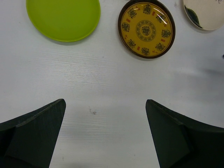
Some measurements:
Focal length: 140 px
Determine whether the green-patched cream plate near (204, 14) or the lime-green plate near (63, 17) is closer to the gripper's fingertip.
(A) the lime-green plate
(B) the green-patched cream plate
(A) the lime-green plate
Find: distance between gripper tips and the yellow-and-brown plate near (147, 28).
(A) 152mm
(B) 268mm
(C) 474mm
(B) 268mm
